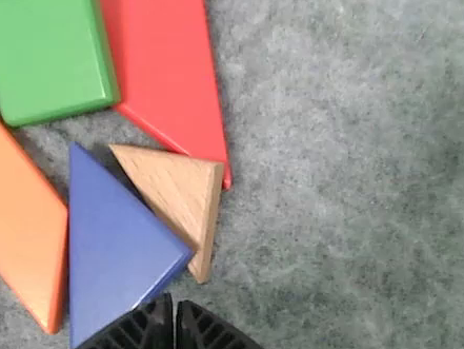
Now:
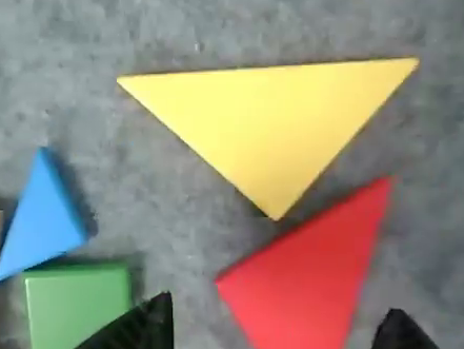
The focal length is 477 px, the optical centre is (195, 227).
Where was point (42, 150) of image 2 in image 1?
out of view
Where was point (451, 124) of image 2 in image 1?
out of view
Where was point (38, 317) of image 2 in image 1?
[21, 28]
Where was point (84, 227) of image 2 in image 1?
out of view
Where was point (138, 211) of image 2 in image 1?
out of view
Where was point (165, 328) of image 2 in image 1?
on the gripper
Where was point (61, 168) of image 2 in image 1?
out of view
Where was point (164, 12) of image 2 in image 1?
out of view
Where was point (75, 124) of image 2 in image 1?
out of view
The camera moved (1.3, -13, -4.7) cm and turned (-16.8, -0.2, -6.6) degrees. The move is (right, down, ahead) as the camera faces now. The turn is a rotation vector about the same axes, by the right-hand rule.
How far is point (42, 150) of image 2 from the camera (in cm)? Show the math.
In image 1: out of view, so can't triangulate
Depth ≈ 15.5 cm
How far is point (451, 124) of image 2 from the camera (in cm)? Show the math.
In image 1: out of view, so can't triangulate
Depth ≈ 16.2 cm
